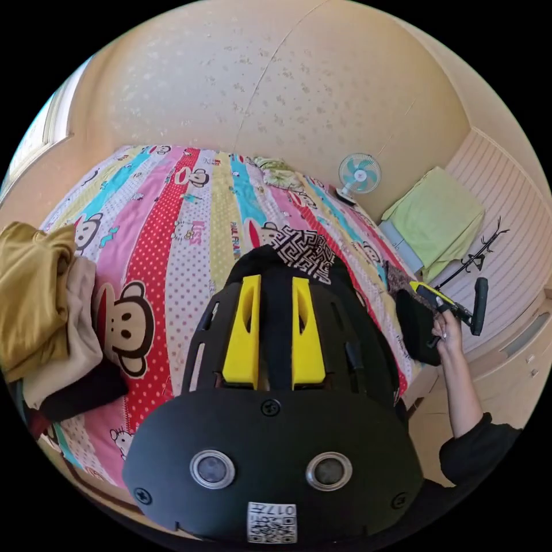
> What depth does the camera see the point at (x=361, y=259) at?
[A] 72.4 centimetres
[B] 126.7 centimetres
A
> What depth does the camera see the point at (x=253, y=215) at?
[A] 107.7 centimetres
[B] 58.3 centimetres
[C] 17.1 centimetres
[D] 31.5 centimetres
B
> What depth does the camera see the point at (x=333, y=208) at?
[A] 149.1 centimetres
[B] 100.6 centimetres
B
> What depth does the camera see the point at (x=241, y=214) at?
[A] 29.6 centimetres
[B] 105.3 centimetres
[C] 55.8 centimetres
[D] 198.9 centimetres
C
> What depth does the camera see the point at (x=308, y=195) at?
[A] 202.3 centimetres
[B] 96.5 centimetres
B
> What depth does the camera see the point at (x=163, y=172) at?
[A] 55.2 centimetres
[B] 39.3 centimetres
A
